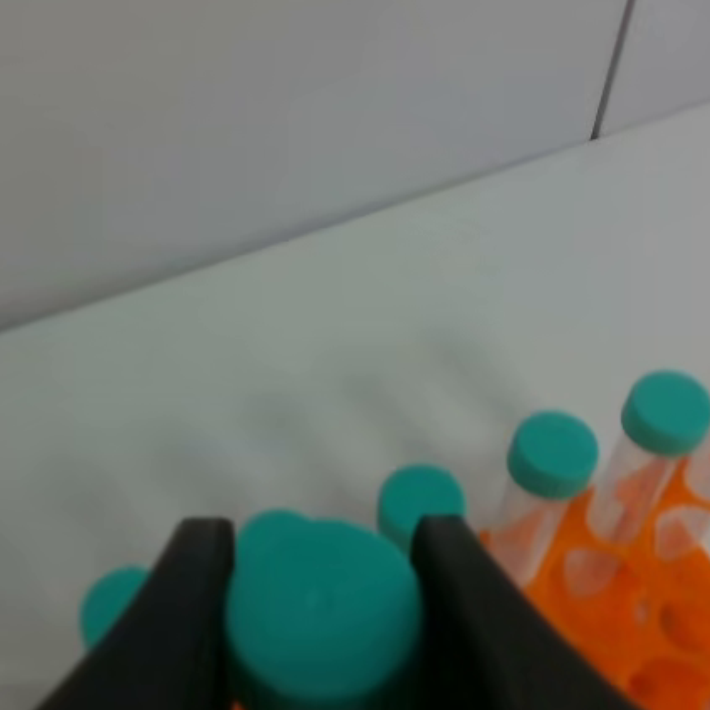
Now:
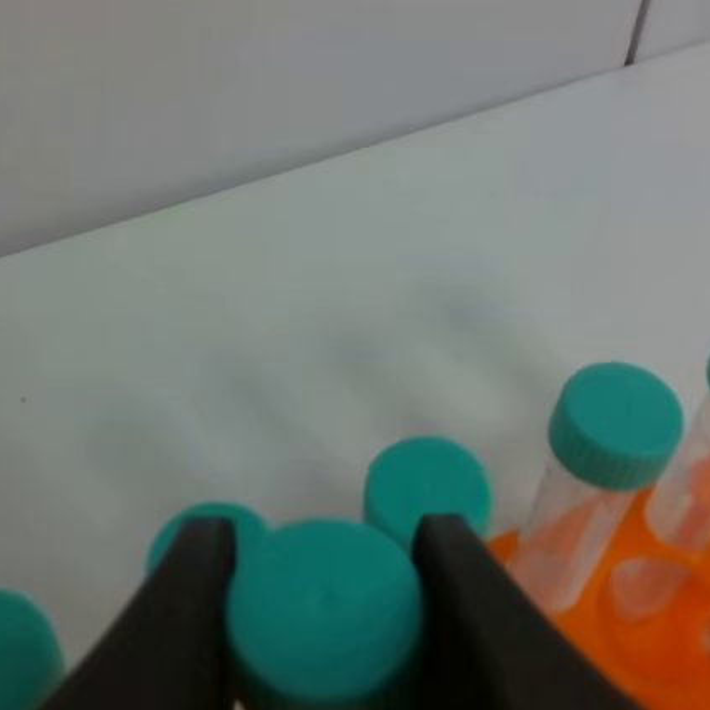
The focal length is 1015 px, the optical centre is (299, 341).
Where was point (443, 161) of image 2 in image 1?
[437, 223]
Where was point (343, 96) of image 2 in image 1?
[353, 170]
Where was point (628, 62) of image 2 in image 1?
[593, 137]
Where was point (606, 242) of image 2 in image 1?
[570, 293]
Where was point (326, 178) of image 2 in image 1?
[339, 238]
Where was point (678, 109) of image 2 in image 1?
[633, 178]
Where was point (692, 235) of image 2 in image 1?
[640, 288]
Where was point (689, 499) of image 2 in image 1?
[616, 506]
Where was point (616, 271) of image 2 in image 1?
[578, 318]
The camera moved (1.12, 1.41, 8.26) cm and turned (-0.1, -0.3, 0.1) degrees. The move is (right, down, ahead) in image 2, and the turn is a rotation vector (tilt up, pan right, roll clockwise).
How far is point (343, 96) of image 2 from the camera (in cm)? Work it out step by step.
Same point in image 1: (353, 170)
Lens distortion: small
Corrected for the turn = (353, 170) rotated by (0.1, 0.3, -0.1) degrees = (358, 168)
Parallax in y = 168 - 96 = 72 px
Pixels from centre = 168 - 341 = -173 px
Depth = (focal length · move down - pixels from centre · move ahead) / parallax = (1015 · 1.41 - (-173) · 8.26) / 72 = (1431.15 - (-1428.98)) / 72 = 2860.13 / 72 = 39.7 cm
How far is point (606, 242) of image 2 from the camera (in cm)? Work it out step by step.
Same point in image 1: (570, 293)
Lens distortion: small
Corrected for the turn = (570, 293) rotated by (0.1, 0.3, -0.1) degrees = (576, 291)
Parallax in y = 291 - 242 = 49 px
Pixels from centre = 291 - 341 = -50 px
Depth = (focal length · move down - pixels from centre · move ahead) / parallax = (1015 · 1.41 - (-50) · 8.26) / 49 = (1431.15 - (-413)) / 49 = 1844.15 / 49 = 37.6 cm
